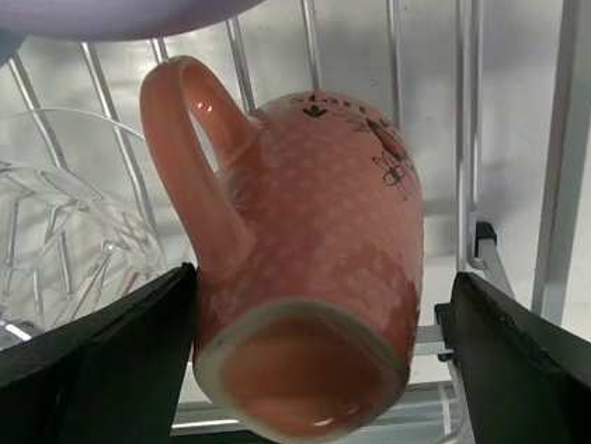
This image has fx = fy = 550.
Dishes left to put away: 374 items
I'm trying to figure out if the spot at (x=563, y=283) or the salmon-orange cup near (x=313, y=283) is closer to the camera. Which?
The salmon-orange cup near (x=313, y=283)

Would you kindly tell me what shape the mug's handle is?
The handle is a curved loop.

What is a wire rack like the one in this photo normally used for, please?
Holding dishes while they dry

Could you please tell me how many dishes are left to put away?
There are 374 items left to put away.

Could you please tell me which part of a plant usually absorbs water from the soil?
The roots

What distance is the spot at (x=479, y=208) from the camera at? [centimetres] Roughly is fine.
Roughly 25 cm

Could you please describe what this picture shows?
A salmon-pink mug rests upside down on a metal wire rack between two dark gripper fingers, with a clear patterned glass to its left.

